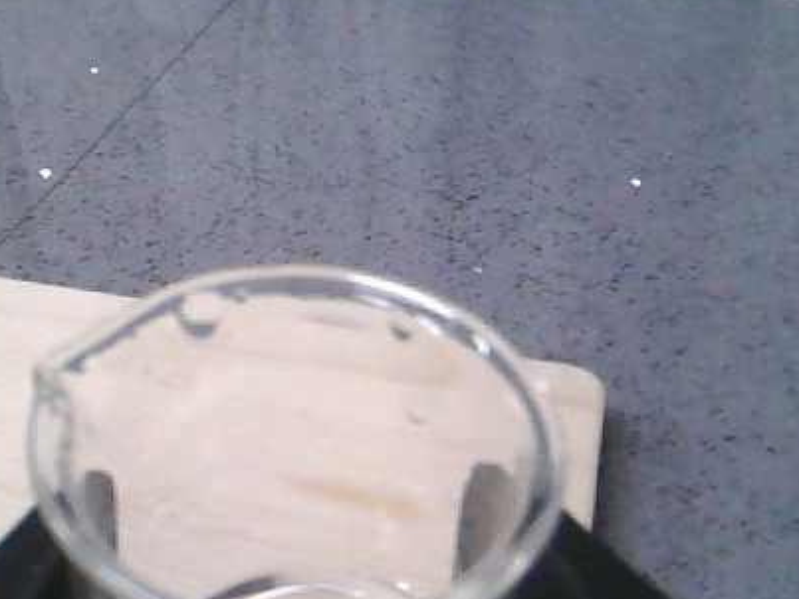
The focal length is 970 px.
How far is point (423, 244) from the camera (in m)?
0.34
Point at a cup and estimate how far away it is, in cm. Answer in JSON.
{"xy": [298, 465], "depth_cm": 12.2}
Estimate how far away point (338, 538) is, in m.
0.13
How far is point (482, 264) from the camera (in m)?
0.33
